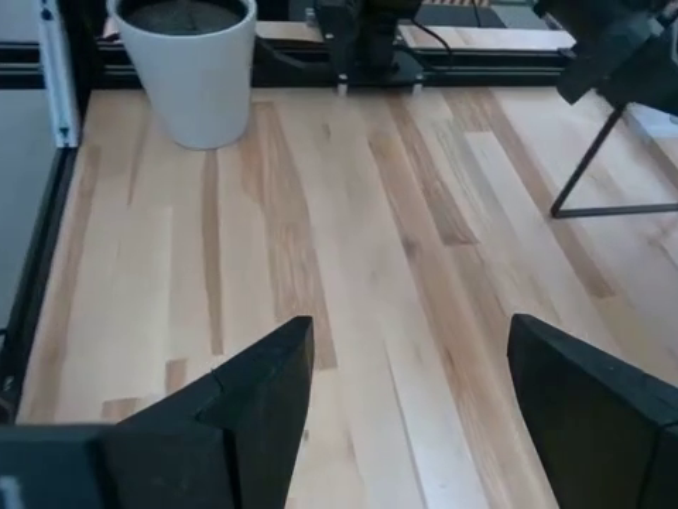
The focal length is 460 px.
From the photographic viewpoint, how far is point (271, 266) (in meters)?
0.43

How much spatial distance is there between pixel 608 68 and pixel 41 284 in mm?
457

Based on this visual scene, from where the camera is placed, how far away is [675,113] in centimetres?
31.8

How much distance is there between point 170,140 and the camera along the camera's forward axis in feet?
1.74

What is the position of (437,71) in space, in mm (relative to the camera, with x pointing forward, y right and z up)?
(644, 140, 260)

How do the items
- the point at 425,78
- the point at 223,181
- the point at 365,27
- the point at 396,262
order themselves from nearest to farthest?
1. the point at 396,262
2. the point at 223,181
3. the point at 365,27
4. the point at 425,78

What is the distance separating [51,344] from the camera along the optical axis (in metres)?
0.37

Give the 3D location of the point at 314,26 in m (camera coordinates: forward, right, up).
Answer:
(0.715, -0.038, 0.354)

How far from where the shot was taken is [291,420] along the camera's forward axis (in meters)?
0.09

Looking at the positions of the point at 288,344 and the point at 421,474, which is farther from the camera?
the point at 421,474

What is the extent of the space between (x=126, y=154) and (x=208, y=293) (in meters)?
0.21

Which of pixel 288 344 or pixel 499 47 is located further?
pixel 499 47

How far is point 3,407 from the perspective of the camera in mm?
316

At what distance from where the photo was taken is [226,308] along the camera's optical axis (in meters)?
0.40

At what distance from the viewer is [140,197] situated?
47.4 cm

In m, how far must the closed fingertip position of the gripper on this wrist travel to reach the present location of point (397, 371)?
0.28

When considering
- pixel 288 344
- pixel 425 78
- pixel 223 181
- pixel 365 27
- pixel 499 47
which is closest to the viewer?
pixel 288 344

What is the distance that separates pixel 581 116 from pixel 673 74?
37.9 cm

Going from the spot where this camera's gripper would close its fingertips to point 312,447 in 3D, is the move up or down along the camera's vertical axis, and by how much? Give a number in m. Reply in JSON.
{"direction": "down", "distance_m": 0.122}

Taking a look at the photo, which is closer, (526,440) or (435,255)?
(526,440)

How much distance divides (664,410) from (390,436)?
308 mm

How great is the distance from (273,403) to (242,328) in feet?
1.07

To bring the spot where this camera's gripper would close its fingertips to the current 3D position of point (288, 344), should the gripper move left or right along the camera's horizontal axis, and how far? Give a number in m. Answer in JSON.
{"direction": "left", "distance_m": 0.027}

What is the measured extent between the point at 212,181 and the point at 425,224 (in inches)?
9.08

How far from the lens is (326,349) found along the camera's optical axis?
38.5 cm

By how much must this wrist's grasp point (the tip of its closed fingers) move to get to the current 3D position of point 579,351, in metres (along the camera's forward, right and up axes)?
(-0.027, 0.026, 0.001)

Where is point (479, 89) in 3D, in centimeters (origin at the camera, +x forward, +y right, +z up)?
(66.3, 20.8, 24.3)
